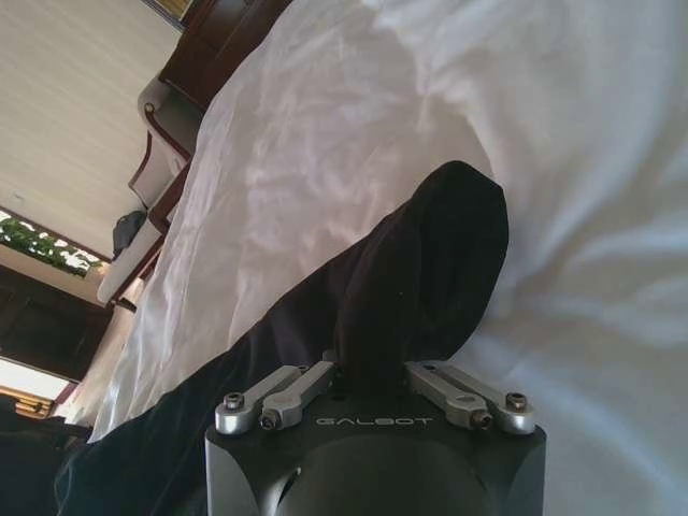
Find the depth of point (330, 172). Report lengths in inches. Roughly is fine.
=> 18 inches or so.
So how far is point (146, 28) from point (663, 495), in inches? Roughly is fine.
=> Roughly 146 inches.
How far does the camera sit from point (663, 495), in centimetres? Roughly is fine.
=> About 13 centimetres.
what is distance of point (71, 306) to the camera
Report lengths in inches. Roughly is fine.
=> The camera is 179 inches from point (71, 306).
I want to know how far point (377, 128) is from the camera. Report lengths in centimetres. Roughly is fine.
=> 43 centimetres from the camera.
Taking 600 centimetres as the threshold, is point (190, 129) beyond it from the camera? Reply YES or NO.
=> NO
